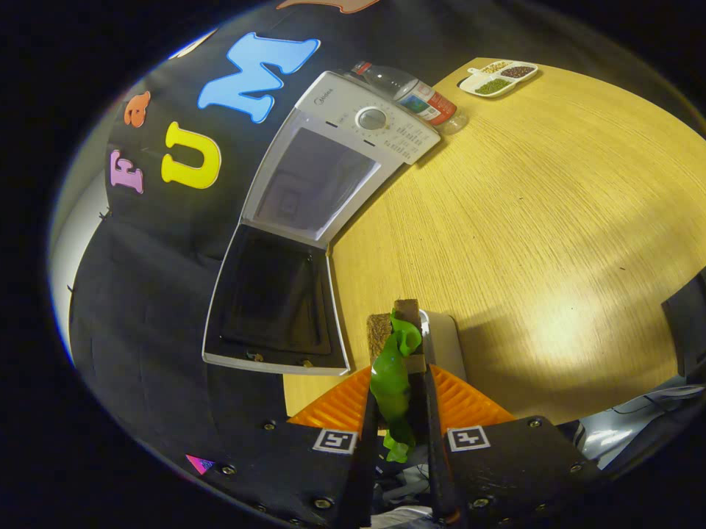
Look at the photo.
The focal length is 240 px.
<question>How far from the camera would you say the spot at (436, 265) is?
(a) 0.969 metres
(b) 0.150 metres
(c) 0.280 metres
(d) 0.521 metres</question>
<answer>(c) 0.280 metres</answer>
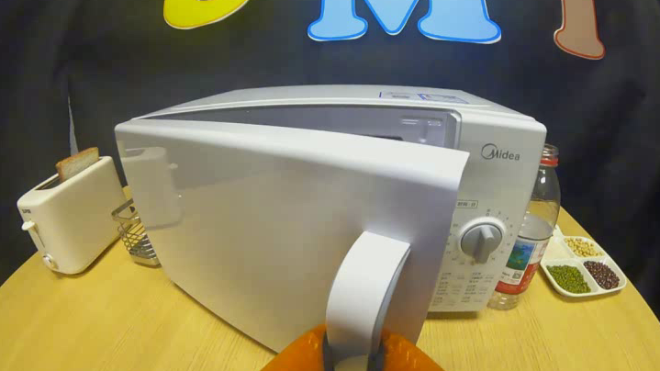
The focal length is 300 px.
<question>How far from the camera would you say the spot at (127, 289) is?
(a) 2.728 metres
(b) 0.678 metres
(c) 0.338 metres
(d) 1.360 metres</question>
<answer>(c) 0.338 metres</answer>
